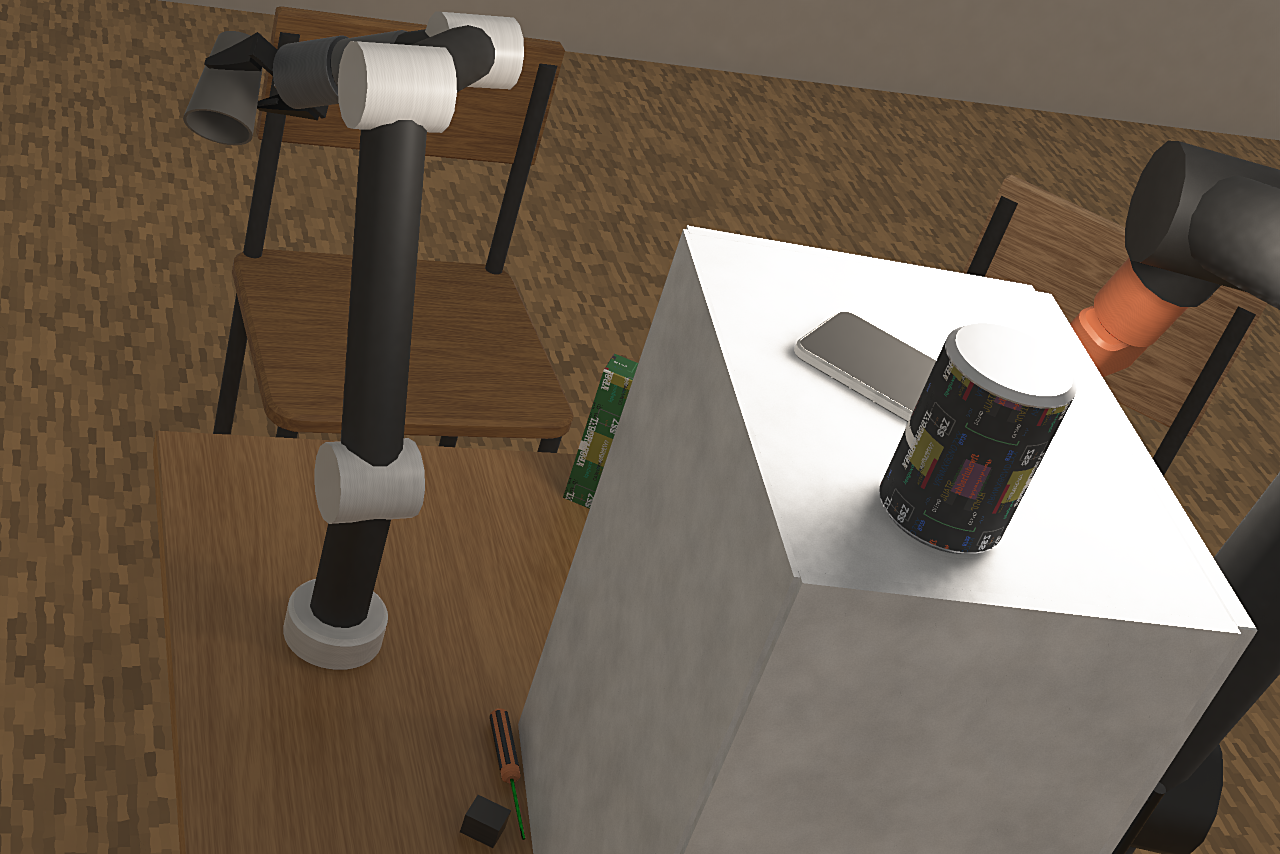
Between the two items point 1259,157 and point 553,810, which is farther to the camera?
point 1259,157

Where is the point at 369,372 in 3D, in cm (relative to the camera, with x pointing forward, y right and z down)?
(130.7, -20.8, -4.2)

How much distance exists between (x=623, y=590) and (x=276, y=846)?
336mm

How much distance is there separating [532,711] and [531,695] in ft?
0.051

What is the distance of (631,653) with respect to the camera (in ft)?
3.756

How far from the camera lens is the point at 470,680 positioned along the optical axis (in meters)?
1.459

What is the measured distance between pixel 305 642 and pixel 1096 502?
68.5cm

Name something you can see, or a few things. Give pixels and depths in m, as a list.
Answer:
- cup (225, 99): 1.606 m
- block (485, 821): 1.312 m

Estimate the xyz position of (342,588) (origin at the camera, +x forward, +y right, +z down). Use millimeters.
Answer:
(1391, -243, 132)

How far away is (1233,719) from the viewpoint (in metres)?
1.201

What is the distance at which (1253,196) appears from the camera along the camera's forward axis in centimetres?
130.9

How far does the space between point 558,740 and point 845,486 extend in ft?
1.414

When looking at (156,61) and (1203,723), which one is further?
(156,61)

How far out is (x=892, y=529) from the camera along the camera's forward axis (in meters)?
0.943

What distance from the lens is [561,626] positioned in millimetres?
1336

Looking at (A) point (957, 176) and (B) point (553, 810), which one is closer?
(B) point (553, 810)

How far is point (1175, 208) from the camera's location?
54.76 inches

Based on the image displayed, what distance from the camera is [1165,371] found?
257.5cm
